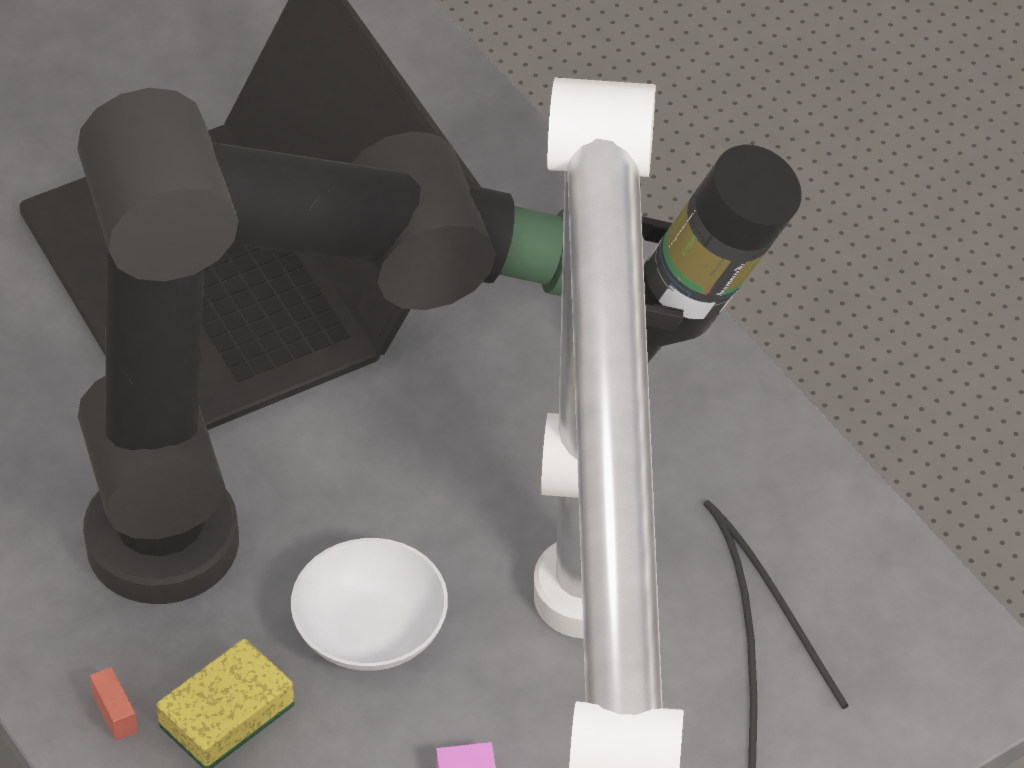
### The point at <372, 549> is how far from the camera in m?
about 2.9 meters

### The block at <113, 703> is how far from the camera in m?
about 2.8 meters

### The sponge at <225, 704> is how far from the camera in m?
about 2.8 meters

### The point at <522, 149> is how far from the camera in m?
about 3.2 meters

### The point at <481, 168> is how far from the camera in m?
about 3.2 meters

